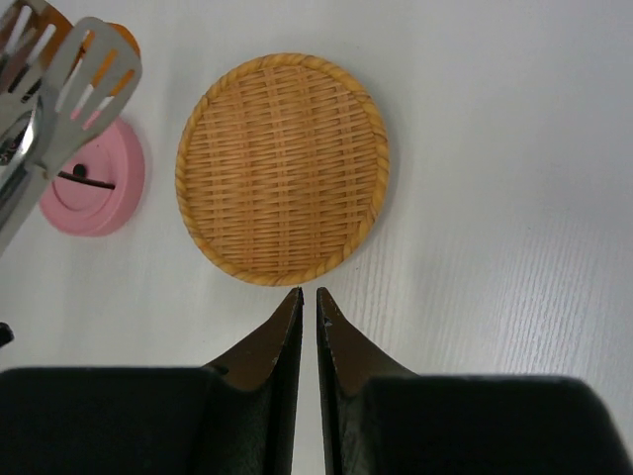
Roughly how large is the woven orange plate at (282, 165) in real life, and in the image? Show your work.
True size ≈ 17.5 cm
Edges: (282, 53), (282, 284)
Apparent size = 284 − 53 = 231 px
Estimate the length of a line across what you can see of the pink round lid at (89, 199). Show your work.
True size ≈ 11.4 cm
Edges: (61, 230), (140, 145)
Apparent size = √((140 − 61)² + (230 − 145)²) = 116 px
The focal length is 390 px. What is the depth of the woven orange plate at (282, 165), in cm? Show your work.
Depth = focal length × true size / apparent size = 390 × 17.5 / 231 = 29.5 cm
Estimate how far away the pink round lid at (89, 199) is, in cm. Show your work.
Depth = focal length × true size / apparent size = 390 × 11.4 / 116 = 38.3 cm
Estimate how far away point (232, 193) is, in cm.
31.9
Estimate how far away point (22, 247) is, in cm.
41.5
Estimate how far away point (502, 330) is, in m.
0.263
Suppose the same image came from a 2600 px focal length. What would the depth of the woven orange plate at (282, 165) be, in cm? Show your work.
Depth = focal length × true size / apparent size = 2600 × 17.5 / 231 = 197.0 cm
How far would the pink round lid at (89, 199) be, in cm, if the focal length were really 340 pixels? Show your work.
Depth = focal length × true size / apparent size = 340 × 11.4 / 116 = 33.4 cm
